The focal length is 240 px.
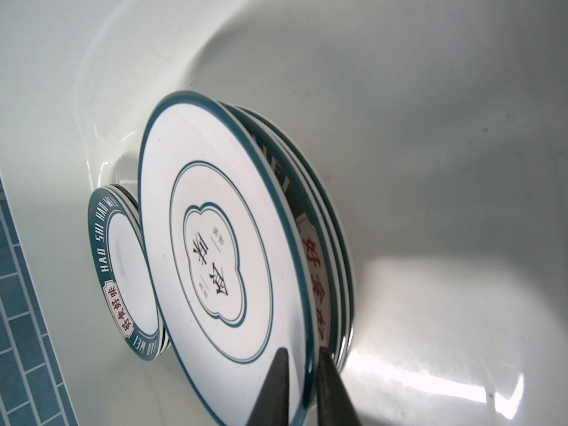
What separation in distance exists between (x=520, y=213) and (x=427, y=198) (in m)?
0.03

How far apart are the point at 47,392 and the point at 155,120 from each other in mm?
829

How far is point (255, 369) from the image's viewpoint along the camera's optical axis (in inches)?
5.43

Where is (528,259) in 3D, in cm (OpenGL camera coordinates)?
(8.4, -1.5, -7.8)

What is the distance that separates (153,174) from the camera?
172 millimetres

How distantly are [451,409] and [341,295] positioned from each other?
0.07m

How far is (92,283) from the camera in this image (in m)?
0.32

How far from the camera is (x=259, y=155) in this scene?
0.313 feet

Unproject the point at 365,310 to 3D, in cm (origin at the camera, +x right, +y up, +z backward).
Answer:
(4.2, -4.7, -12.0)

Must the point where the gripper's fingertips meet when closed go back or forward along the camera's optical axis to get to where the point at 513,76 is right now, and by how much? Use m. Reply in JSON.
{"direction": "back", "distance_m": 0.021}

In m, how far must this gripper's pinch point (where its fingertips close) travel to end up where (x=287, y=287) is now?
0.03

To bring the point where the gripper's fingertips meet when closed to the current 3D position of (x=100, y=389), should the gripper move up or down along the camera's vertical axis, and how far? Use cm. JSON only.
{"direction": "down", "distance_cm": 14.7}

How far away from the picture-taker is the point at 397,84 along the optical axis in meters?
0.09

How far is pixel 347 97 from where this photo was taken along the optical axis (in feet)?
0.34

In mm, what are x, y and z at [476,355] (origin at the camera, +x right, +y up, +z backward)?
(78, -54, -92)

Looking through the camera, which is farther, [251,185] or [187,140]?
[187,140]

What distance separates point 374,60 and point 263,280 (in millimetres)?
101

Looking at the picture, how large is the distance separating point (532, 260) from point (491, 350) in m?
0.04

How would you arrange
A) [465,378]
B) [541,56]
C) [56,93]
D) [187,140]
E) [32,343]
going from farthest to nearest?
[32,343] → [56,93] → [187,140] → [465,378] → [541,56]

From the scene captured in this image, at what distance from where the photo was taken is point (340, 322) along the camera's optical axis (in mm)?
97

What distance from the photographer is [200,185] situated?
0.14 meters

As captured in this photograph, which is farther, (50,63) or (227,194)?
(50,63)

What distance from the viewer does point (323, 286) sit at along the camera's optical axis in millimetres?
96

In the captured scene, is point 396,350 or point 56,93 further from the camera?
point 56,93

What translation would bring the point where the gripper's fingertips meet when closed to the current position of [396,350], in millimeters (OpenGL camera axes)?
(50, -10, -19)

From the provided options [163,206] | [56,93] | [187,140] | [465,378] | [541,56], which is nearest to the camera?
[541,56]
